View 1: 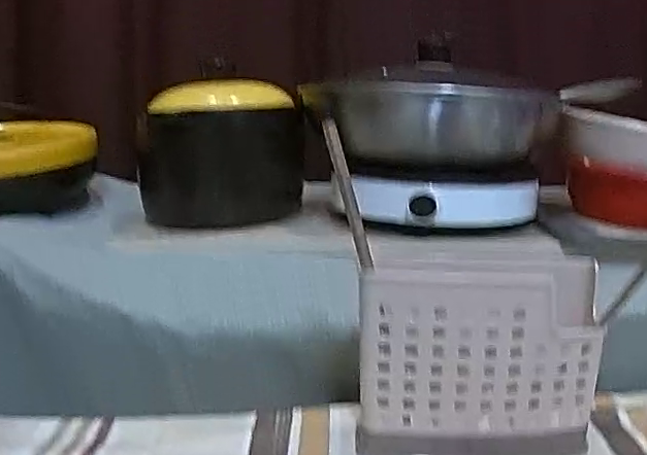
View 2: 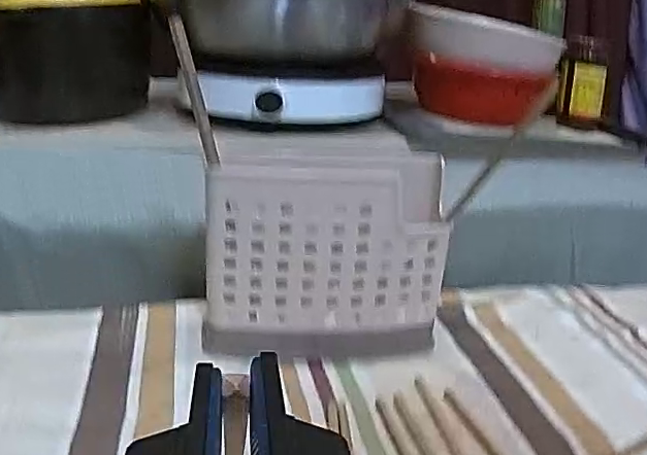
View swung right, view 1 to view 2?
Yes.
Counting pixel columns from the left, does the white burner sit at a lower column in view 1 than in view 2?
No.
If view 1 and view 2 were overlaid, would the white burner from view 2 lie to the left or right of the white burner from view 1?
Left.
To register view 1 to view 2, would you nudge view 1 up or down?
Up.
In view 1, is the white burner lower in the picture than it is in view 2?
Yes.
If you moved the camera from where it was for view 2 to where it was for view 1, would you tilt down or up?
Up.
